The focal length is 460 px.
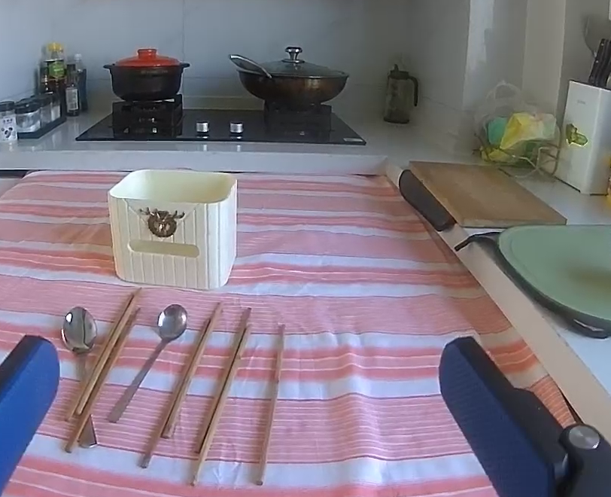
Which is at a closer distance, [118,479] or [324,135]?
[118,479]

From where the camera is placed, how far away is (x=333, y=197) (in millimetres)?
950

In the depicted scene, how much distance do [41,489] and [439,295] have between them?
540mm

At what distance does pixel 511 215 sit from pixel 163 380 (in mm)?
596

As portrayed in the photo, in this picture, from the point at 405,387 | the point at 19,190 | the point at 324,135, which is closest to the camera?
the point at 405,387

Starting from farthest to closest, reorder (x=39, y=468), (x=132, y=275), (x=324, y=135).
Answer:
(x=324, y=135), (x=132, y=275), (x=39, y=468)

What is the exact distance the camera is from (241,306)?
58.3cm

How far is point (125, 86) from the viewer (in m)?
1.16

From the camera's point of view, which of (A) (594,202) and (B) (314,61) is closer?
(A) (594,202)

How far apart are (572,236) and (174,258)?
2.025 feet

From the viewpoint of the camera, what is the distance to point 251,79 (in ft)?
3.90

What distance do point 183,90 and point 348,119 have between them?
22.68 inches

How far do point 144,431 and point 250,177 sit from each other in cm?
72.6

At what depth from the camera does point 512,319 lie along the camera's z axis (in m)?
0.56

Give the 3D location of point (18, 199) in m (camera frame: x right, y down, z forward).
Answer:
(-0.583, -0.090, 0.811)

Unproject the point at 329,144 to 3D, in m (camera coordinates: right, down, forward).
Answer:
(0.063, -0.256, 1.136)

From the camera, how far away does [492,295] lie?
23.96 inches

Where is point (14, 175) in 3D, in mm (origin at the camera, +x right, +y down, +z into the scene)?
(-728, -172, 987)

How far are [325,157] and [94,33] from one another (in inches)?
38.12

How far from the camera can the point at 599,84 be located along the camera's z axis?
868mm

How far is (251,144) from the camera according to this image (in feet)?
3.59

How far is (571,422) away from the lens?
399 millimetres

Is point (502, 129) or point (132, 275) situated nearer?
point (132, 275)
